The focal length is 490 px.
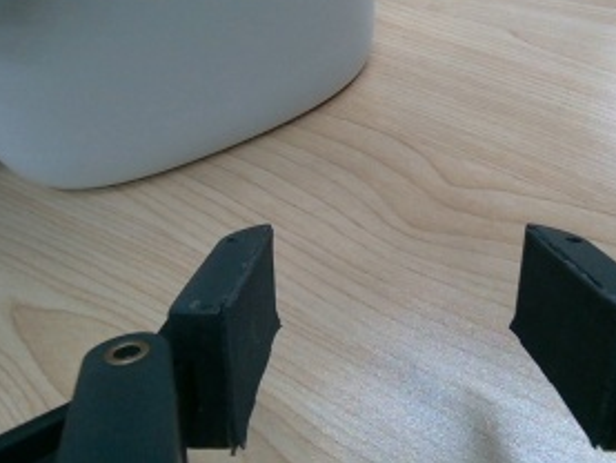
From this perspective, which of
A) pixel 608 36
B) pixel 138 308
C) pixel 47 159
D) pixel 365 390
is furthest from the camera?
pixel 608 36

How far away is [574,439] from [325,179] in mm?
119

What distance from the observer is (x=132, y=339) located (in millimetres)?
70

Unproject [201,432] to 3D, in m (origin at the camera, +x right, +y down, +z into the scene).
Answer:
(-0.016, 0.030, 0.075)

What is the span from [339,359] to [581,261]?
8.0 centimetres

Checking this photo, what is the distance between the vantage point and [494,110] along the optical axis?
19.8 centimetres

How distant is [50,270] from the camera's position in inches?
7.08

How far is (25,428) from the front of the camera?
0.211ft

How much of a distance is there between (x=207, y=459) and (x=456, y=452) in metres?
0.065

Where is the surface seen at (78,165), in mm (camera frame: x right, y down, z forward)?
(-85, -24, 189)

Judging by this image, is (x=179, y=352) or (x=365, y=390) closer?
(x=179, y=352)

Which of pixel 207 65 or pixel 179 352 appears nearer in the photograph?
pixel 179 352

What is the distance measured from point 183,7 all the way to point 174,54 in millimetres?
16

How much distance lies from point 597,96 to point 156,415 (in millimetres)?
212

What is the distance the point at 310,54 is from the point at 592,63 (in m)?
0.130

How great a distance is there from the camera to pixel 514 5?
0.248 meters

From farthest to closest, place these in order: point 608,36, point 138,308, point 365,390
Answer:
point 608,36
point 138,308
point 365,390

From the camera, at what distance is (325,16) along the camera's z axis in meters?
0.187

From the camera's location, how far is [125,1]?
0.149 m

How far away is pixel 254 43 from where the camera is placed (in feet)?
0.582

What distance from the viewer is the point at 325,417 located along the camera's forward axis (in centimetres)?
13.2

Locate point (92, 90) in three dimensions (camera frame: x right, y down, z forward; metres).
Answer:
(-0.070, -0.046, 0.166)
